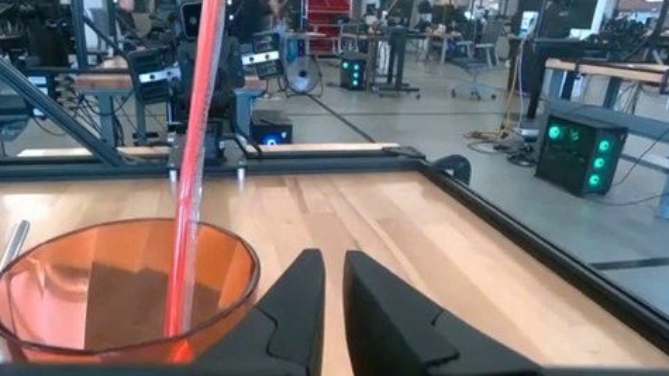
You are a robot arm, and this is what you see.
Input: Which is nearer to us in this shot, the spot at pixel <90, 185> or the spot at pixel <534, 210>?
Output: spot at pixel <90, 185>
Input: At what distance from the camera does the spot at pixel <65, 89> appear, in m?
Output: 1.92
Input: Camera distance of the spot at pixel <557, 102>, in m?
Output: 3.45
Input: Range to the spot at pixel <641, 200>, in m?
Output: 3.02
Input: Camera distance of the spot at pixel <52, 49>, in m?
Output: 2.09
